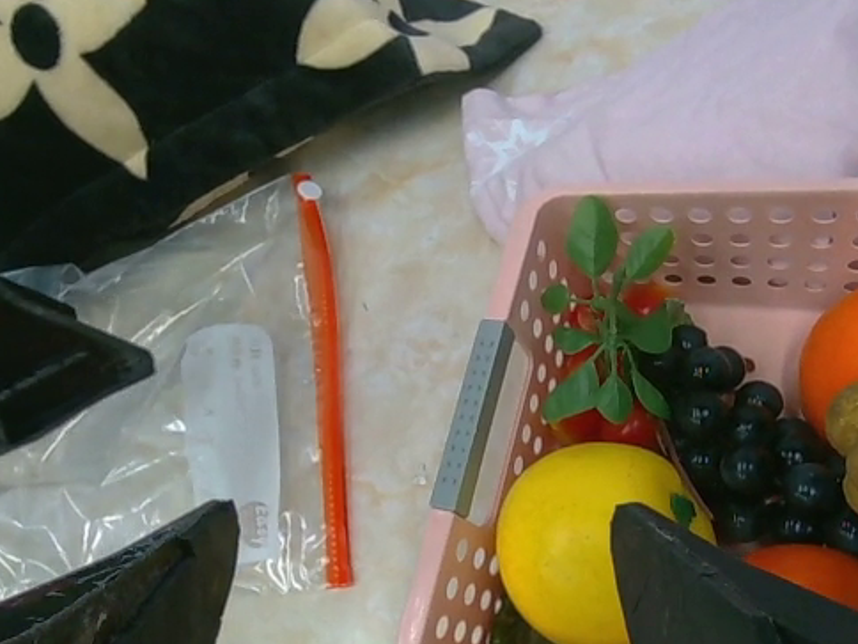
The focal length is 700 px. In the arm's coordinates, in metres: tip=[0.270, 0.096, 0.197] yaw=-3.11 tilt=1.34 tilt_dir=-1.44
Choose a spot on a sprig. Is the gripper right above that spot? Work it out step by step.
Sprig: at (607, 385)
Spot straight below the gripper: (554, 605)
Offset right in the picture ≈ 0.028 m
Offset up in the picture ≈ 0.079 m
Picture right, in the arm's axes = (cos(yaw), sin(yaw)) = (cos(-3.11), sin(-3.11)) = (-1.000, -0.032)
Picture up, in the arm's axes = (-sin(yaw), cos(yaw)) = (0.032, -1.000)
Move = offset right × picture right + offset up × picture up = 0.028 × (-1.000, -0.032) + 0.079 × (0.032, -1.000) = (-0.025, -0.080) m
Goal = tip + move = (0.270, 0.096) + (-0.025, -0.080) = (0.245, 0.016) m
Distance to move = √((-0.025)² + (-0.080)²) = 0.084 m
Lined up (within 0.02 m)? 0.084 ≥ 0.02, so no
